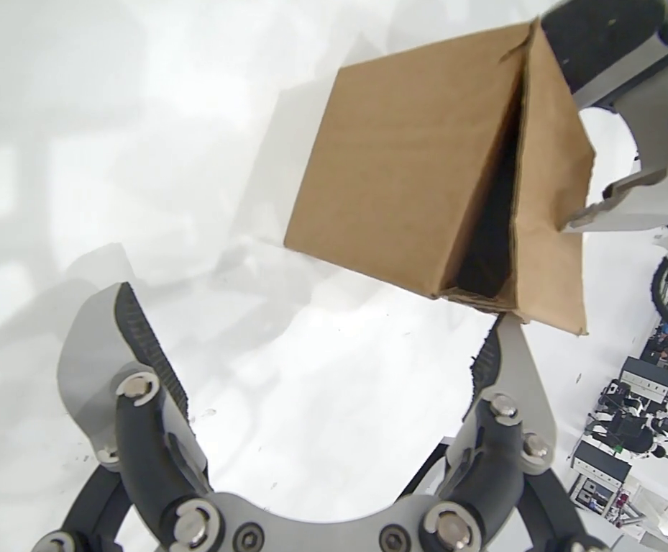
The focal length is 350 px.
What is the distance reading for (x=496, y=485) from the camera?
0.07 meters

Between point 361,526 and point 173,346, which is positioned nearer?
point 361,526

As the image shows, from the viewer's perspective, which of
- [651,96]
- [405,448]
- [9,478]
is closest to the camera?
[9,478]

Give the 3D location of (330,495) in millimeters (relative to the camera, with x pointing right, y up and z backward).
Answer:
(-2, -160, -239)

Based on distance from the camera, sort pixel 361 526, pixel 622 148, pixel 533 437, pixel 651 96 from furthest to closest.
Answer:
pixel 622 148 > pixel 651 96 > pixel 533 437 > pixel 361 526

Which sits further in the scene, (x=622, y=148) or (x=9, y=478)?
(x=622, y=148)

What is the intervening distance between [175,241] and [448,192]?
0.10m

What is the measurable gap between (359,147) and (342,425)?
0.17 m

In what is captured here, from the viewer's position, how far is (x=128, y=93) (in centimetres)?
10.5

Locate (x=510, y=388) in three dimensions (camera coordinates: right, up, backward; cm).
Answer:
(4.7, -3.0, -9.1)

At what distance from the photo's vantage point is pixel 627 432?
4988 millimetres

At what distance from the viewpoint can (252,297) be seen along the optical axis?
0.15 metres

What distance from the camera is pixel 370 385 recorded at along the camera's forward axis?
231mm

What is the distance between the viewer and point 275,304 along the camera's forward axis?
0.16 metres

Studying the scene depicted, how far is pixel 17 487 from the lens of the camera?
0.11m

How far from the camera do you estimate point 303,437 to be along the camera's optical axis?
0.20m

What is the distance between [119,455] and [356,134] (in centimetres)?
12.7

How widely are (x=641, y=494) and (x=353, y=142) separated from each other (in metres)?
7.86

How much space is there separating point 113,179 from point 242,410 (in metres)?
0.12

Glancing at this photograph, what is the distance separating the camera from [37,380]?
10.7cm

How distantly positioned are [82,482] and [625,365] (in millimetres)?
7228

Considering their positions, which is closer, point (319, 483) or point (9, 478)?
point (9, 478)

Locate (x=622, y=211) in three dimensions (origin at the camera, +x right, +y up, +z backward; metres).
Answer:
(0.094, 0.021, -0.113)
